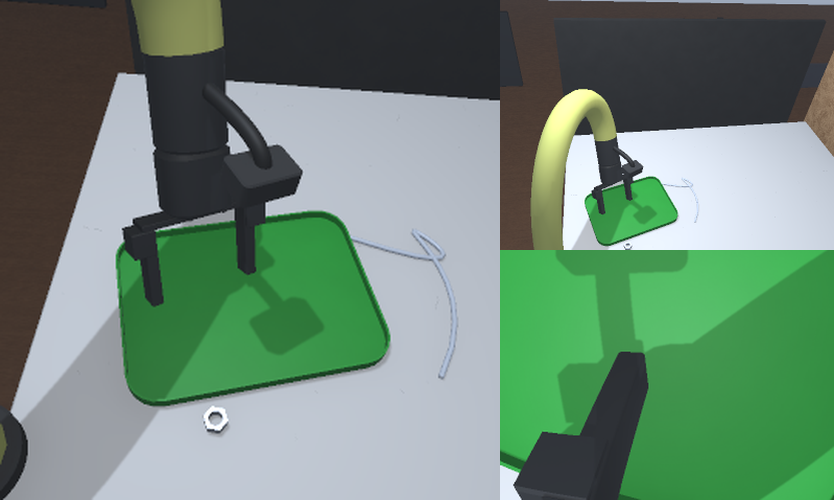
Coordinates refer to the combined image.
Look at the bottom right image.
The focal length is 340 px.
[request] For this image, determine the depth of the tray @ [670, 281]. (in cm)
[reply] 15.8
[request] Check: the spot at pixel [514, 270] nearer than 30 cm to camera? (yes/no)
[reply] yes
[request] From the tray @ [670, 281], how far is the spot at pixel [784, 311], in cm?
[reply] 5.9
